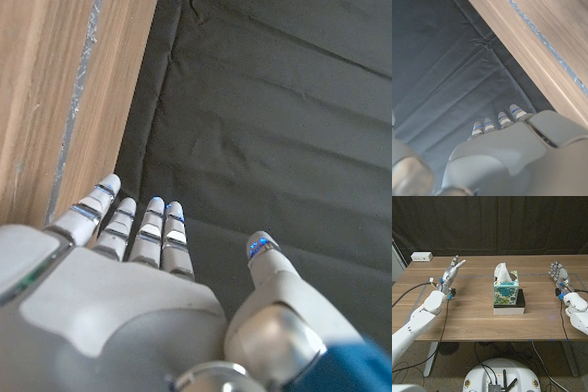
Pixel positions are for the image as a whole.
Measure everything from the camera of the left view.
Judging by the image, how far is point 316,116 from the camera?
1.735ft

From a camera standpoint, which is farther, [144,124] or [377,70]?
[377,70]

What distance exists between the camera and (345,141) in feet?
1.775

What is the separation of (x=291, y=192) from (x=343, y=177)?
11.9cm

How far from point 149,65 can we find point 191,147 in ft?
0.543

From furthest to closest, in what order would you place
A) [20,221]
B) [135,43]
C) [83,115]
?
1. [135,43]
2. [83,115]
3. [20,221]

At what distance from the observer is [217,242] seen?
52.3cm

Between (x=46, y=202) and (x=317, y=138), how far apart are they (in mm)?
516

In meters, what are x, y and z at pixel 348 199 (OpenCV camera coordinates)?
(0.331, 0.009, 0.553)

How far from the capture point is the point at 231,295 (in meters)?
0.537

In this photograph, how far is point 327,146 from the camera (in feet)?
1.761

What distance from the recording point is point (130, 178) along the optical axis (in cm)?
49.0

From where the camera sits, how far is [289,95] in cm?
51.8

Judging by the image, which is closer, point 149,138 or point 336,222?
point 149,138

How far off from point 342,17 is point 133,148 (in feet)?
1.590

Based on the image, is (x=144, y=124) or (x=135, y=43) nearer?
(x=135, y=43)

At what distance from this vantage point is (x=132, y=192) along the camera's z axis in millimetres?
493

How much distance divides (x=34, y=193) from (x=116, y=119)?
0.755ft

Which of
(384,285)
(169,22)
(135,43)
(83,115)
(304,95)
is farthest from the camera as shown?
(384,285)

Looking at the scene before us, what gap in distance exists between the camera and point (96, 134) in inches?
12.34

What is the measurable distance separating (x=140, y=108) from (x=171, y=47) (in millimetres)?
124

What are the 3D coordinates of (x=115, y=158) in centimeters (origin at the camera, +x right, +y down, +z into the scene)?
(-15.5, -6.6, 46.1)

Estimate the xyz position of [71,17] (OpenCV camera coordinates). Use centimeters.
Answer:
(-9.5, -12.6, 18.4)
